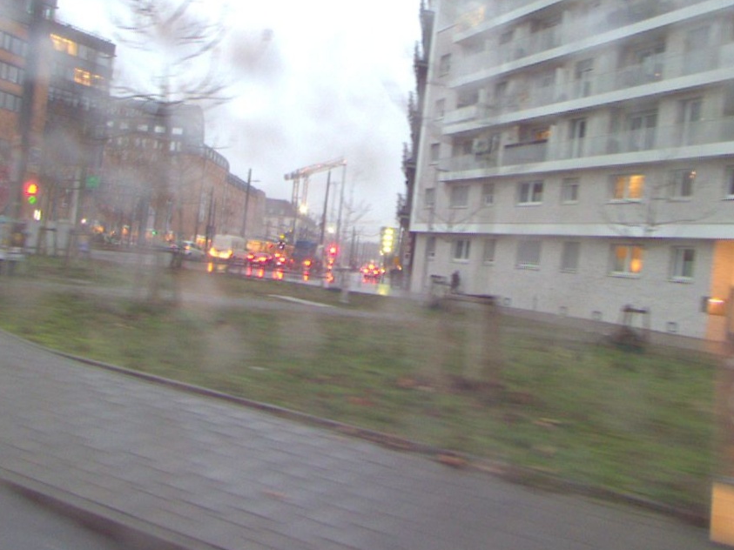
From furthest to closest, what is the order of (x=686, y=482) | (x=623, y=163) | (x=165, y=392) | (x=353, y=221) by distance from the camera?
(x=353, y=221) → (x=623, y=163) → (x=165, y=392) → (x=686, y=482)

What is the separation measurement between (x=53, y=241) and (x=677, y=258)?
25.7 meters

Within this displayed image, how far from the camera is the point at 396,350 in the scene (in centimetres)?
1412

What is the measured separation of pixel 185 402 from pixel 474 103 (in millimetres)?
4622

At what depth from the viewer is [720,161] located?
33.4 m

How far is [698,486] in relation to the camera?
22.0 ft

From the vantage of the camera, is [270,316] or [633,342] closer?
[270,316]

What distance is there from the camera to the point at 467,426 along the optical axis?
25.9ft

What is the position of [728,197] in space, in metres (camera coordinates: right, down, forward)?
(13.65, -2.82, 33.09)

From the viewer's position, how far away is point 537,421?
859cm

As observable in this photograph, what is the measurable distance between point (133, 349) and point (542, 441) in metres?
5.05

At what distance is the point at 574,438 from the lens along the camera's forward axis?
26.1 ft

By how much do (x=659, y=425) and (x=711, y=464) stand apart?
2164 millimetres

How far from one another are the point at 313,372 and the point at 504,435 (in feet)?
9.09

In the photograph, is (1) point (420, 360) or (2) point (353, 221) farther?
(2) point (353, 221)

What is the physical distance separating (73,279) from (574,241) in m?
27.3

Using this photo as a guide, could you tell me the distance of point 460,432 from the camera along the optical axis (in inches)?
296

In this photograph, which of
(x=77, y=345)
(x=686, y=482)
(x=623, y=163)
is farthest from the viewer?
(x=623, y=163)

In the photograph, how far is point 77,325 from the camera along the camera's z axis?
12042 mm

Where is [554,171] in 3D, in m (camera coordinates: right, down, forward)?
(9.16, -4.88, 42.56)

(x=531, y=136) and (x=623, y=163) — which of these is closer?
(x=623, y=163)

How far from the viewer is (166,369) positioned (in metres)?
8.93

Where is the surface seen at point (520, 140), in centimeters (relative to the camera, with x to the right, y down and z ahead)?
(817, -693, 4648)
